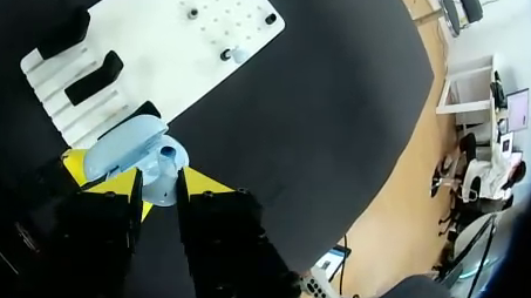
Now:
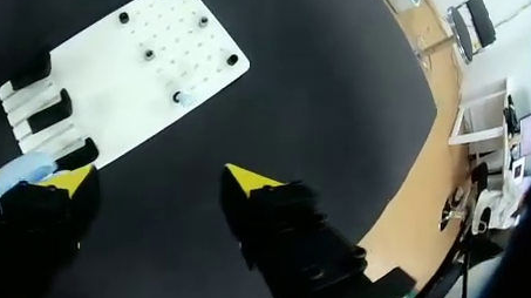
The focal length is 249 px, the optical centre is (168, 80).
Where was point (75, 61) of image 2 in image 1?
[109, 24]
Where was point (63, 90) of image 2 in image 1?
[111, 52]
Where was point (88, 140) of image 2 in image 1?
[146, 103]
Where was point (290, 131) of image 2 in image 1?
[321, 87]
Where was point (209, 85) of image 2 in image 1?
[252, 43]
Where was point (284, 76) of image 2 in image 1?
[313, 36]
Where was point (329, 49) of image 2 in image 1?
[346, 13]
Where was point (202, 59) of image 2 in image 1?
[242, 18]
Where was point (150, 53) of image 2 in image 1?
[195, 11]
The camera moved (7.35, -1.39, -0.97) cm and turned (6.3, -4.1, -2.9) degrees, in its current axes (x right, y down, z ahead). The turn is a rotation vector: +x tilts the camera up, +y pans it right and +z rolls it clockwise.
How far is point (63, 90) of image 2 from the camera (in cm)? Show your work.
Match in image 1: (111, 52)
Lens distortion: too large to triangulate
Depth ~ 24.6 cm
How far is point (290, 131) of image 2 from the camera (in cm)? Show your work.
Match in image 1: (321, 87)
Lens distortion: too large to triangulate
Depth ~ 28.1 cm
